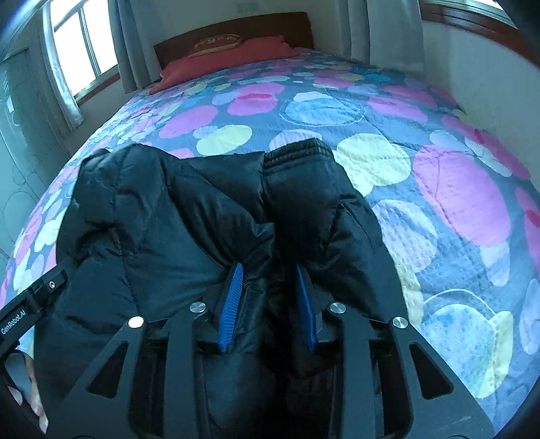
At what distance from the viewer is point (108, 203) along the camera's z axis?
9.7 cm

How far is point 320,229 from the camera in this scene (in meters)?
0.10

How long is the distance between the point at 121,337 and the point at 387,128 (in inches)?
14.66

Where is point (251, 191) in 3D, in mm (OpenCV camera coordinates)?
(-11, -16, 117)

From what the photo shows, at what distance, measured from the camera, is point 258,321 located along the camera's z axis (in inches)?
3.79

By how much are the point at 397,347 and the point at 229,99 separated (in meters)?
0.55

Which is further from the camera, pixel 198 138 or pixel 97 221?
pixel 198 138

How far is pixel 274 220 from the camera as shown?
11.5 cm

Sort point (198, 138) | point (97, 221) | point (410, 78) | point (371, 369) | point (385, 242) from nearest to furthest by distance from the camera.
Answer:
1. point (371, 369)
2. point (97, 221)
3. point (385, 242)
4. point (198, 138)
5. point (410, 78)

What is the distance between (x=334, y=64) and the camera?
2.225ft

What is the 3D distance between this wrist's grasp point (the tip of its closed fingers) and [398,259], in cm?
10.7

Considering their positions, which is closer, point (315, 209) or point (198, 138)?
point (315, 209)

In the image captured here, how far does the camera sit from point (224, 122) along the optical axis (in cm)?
36.5

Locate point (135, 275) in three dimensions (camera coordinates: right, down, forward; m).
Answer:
(-0.074, 0.030, 0.092)

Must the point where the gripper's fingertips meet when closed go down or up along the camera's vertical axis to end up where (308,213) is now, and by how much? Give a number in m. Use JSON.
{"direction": "up", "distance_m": 0.039}

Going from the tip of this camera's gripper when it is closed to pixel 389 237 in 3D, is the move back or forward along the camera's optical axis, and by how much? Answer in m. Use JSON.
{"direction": "forward", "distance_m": 0.034}

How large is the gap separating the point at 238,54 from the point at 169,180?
1.26m

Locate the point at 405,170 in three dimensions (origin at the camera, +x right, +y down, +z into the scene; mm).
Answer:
(161, -58, 208)

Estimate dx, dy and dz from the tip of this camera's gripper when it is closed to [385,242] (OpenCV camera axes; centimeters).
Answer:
(9.8, -1.6, 3.2)

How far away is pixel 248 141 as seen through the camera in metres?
0.30

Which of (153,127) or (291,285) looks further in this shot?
(153,127)

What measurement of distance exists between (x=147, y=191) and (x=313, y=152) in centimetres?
10.0

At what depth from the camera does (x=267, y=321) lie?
100 millimetres

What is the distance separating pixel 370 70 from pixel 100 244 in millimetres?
865

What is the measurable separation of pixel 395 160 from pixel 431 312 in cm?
18.4

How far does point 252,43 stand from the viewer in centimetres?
97.4

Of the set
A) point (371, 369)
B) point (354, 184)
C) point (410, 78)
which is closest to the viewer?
point (371, 369)
